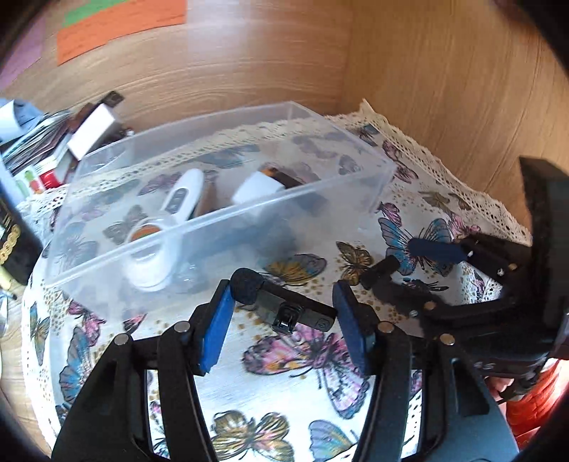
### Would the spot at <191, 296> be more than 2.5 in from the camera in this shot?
Yes

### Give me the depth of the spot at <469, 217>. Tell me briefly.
About 9.1 in.

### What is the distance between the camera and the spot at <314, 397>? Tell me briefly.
About 4.2 in.

